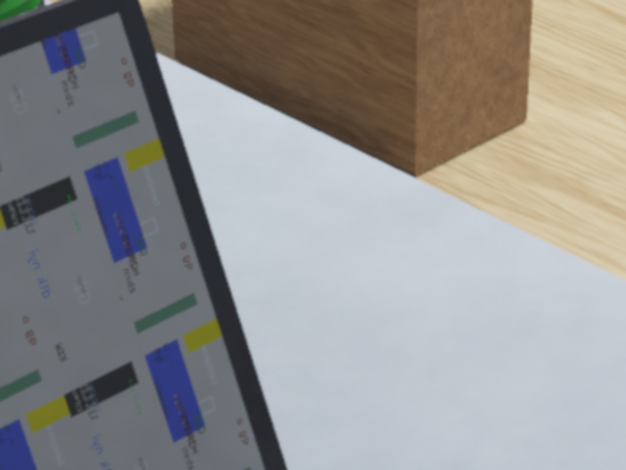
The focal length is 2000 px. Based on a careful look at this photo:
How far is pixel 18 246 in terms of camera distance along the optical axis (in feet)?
1.95

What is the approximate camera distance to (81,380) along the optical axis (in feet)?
2.00

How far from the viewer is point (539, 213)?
2120 mm

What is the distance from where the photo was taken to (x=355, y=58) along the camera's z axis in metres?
2.19

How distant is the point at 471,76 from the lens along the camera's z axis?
7.190 feet
